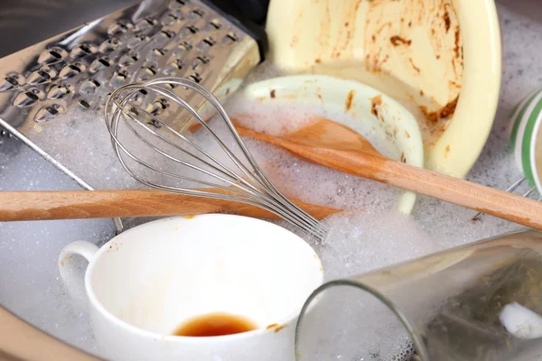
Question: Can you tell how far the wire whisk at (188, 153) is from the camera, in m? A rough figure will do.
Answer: 0.37 m

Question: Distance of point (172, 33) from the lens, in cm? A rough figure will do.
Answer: 44 cm

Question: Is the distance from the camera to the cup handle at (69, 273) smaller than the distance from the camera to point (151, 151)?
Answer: yes

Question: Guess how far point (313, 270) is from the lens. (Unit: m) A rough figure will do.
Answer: 0.34 m

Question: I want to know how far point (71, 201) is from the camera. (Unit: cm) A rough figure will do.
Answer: 33 cm

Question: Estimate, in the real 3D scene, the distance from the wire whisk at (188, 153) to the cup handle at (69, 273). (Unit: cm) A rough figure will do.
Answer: 7 cm

